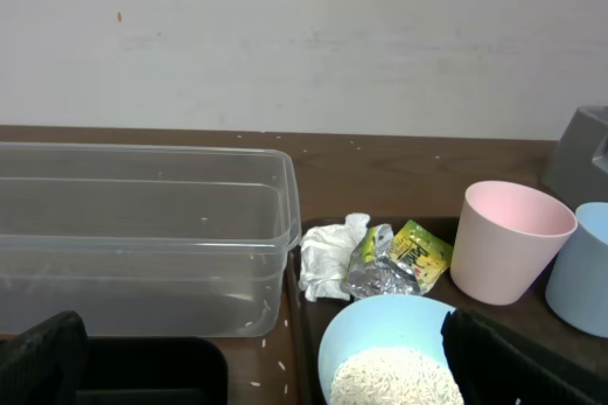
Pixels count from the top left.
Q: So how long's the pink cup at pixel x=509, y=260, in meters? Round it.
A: 0.10
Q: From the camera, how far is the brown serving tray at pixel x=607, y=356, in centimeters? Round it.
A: 28
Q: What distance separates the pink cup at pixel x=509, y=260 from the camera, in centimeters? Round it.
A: 28
